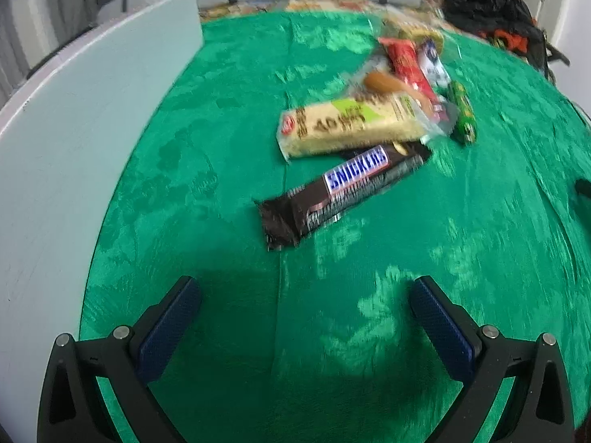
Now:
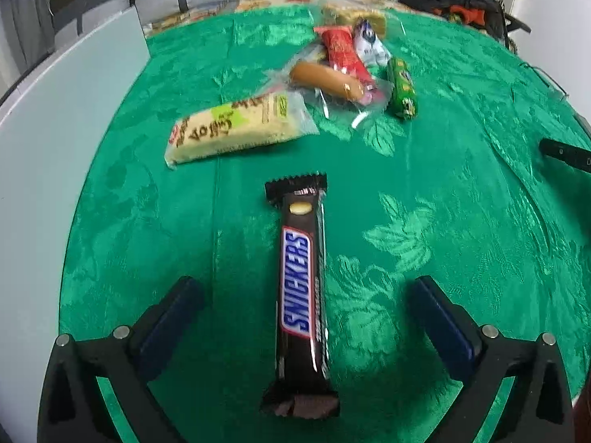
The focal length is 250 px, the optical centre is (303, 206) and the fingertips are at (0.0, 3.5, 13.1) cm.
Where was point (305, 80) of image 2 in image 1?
[380, 91]
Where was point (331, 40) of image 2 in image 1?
[397, 53]
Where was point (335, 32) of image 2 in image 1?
[401, 46]
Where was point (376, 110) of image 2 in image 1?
[442, 132]
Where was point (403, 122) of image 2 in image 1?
[463, 147]
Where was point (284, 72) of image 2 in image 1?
[357, 79]
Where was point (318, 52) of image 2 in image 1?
[386, 64]
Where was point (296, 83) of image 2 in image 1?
[368, 92]
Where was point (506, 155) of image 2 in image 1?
[548, 191]
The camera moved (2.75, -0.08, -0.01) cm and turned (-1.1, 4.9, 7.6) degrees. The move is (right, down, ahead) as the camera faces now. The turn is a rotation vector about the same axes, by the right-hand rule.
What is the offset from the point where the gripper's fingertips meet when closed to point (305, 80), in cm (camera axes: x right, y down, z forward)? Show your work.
In image 1: (380, 91)
Lens distortion: too large to triangulate
Estimated depth ≈ 16.8 cm
Right of the camera ≈ 0.1 cm
Down from the camera ≈ -9.4 cm
From the fingertips = (right, down, depth) − fingertips = (0.1, -9.4, 16.8) − (0.0, 3.5, 13.1) = (0.1, -12.9, 3.7) cm
Between the fingers? no
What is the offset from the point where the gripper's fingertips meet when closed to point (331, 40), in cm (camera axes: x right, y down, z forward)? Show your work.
In image 1: (397, 53)
Lens distortion: too large to triangulate
Estimated depth ≈ 20.3 cm
Right of the camera ≈ 2.7 cm
Down from the camera ≈ -16.3 cm
From the fingertips = (right, down, depth) − fingertips = (2.7, -16.3, 20.3) − (0.0, 3.5, 13.1) = (2.7, -19.8, 7.2) cm
Between the fingers? no
